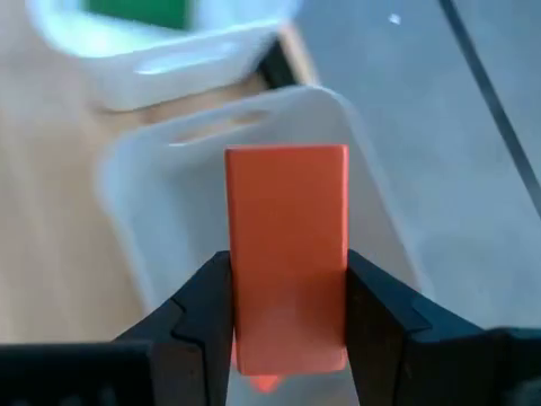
Can you estimate how wide the salmon-pink plastic bar actually is? Answer in inches. Number only.
1.1
